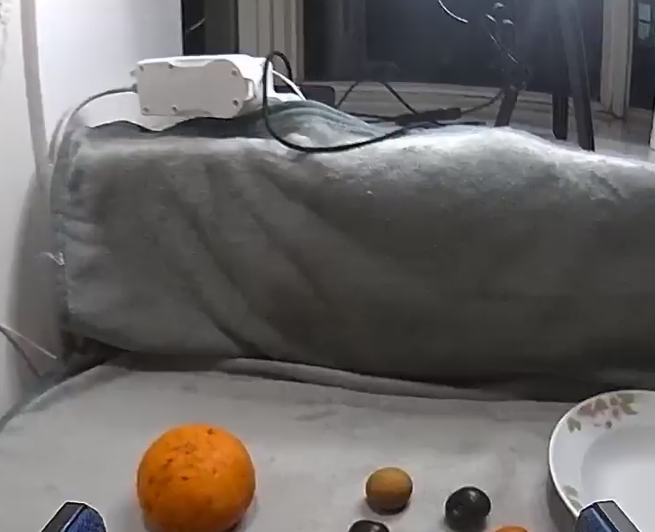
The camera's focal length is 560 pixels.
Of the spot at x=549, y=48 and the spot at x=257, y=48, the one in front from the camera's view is the spot at x=549, y=48.
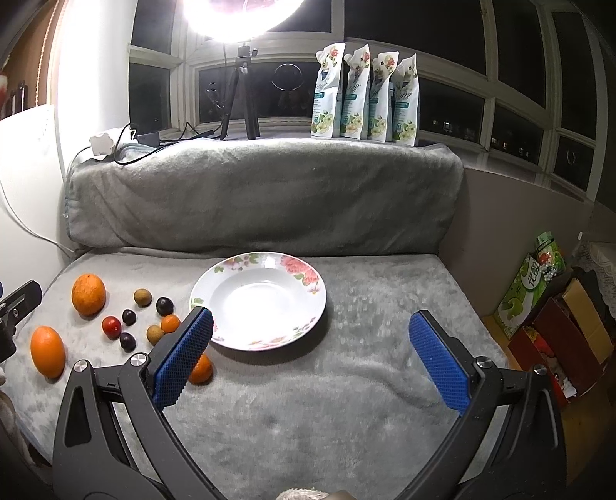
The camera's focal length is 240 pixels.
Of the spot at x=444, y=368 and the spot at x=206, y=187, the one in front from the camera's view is the spot at x=444, y=368.
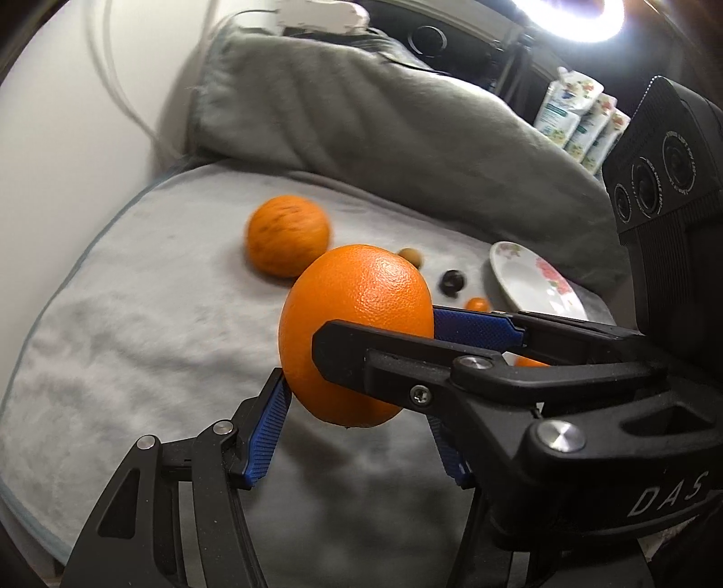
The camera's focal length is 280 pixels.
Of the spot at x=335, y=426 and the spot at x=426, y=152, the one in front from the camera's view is the spot at x=335, y=426.
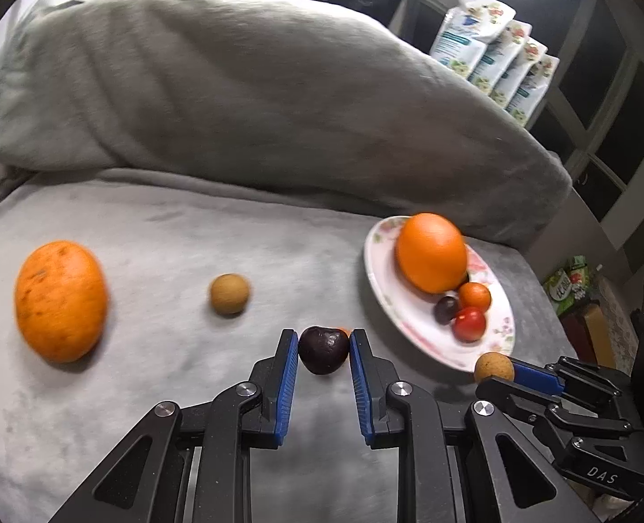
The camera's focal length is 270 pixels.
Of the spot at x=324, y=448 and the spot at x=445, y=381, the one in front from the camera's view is the spot at x=324, y=448.
